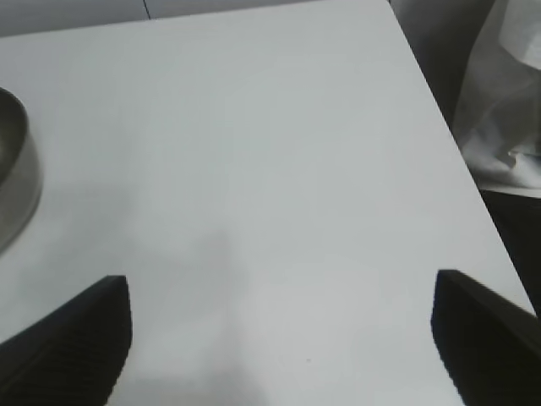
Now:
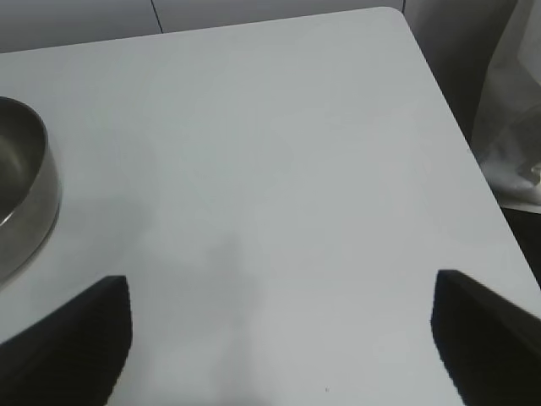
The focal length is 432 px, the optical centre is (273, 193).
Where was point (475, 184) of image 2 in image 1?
[455, 168]
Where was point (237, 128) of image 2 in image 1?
[221, 114]
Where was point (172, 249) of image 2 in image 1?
[155, 234]
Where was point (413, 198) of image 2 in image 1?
[395, 182]
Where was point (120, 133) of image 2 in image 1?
[102, 118]
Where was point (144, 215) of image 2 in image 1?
[128, 200]
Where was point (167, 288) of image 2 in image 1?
[152, 273]
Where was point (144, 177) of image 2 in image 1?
[126, 162]
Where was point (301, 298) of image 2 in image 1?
[284, 280]
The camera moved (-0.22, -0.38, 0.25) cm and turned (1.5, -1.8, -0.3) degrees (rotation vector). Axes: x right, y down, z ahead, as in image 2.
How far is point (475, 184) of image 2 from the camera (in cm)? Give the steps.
In image 1: (455, 168)
Lens distortion: small
Corrected for the turn = (455, 168) rotated by (-1.5, 1.8, 0.3) degrees = (471, 180)
Shift in x = 471 - 475 = -4 px, too small to triangulate
Depth by eye: about 42.7 cm
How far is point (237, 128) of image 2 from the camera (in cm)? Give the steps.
In image 1: (221, 114)
Lens distortion: small
Corrected for the turn = (221, 114) rotated by (-1.5, 1.8, 0.3) degrees = (235, 126)
Shift in x = 235 - 237 = -2 px, too small to triangulate
Depth by eye: about 49.6 cm
